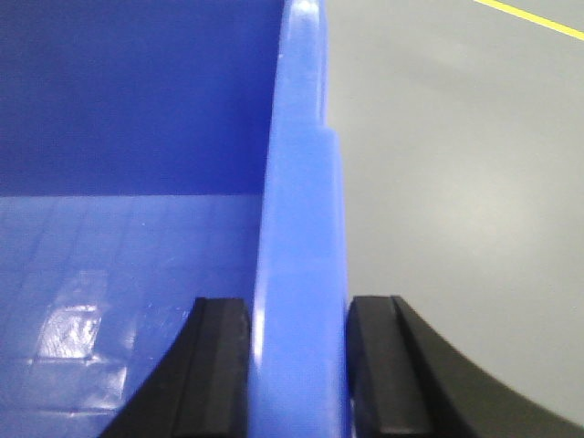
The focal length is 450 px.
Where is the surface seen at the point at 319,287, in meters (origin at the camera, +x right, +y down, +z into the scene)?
(0.007, 0.020, 0.107)

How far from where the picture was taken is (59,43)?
20.5 cm

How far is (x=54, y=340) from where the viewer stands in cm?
24.9

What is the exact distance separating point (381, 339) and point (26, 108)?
8.81 inches

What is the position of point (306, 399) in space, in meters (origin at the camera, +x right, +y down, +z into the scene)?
(0.003, 0.039, 0.092)

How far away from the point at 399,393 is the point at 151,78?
190 mm

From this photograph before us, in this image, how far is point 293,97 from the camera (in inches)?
5.98

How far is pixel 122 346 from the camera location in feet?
0.803

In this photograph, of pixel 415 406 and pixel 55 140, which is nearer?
pixel 415 406

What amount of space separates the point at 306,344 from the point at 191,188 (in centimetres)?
20.6

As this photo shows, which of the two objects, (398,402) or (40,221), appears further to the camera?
(40,221)

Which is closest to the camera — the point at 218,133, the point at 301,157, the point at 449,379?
the point at 449,379

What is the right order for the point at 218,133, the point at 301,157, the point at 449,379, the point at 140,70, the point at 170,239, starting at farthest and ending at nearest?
the point at 170,239
the point at 218,133
the point at 140,70
the point at 301,157
the point at 449,379

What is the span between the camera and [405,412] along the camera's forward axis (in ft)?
0.260

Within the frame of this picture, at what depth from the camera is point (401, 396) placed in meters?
0.082

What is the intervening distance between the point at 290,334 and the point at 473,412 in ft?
0.140

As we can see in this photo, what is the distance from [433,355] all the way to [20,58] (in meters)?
0.217

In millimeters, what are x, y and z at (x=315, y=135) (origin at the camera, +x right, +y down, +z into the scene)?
(7, -21, 139)

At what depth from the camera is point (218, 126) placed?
0.245 m

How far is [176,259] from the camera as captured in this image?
0.269 m

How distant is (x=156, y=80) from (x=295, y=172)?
0.407 feet

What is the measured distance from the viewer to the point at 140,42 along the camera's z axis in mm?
206

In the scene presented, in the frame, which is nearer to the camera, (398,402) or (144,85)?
(398,402)
